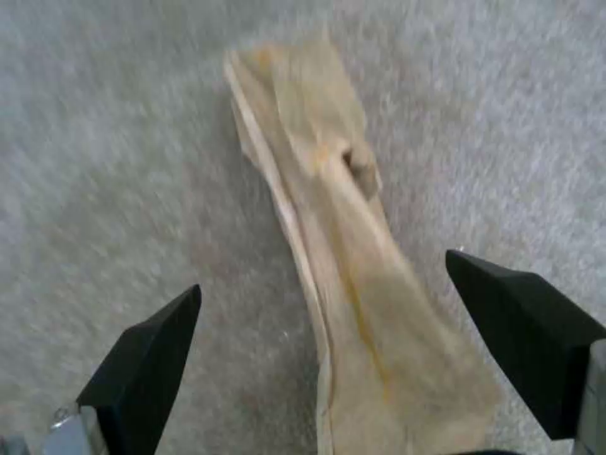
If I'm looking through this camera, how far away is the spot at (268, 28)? 0.199 m.
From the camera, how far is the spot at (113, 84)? 0.178 m.
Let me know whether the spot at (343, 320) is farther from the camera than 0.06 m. Yes.
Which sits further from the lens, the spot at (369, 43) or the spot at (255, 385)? The spot at (369, 43).
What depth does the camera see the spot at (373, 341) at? 0.114 m.
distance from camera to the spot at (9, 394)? 0.134 m.
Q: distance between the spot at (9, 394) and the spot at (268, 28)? 0.195 m.
